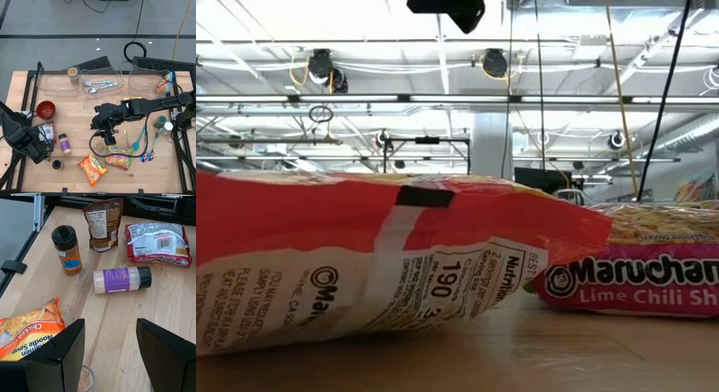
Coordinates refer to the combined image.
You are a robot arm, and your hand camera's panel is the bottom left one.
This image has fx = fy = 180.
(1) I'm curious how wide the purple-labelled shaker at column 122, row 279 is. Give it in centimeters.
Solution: 4.6 cm
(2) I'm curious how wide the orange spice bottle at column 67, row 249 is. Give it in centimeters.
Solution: 4.0 cm
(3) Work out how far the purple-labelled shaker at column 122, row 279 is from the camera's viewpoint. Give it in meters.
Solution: 0.338 m
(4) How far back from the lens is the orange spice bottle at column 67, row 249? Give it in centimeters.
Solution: 32.5 cm
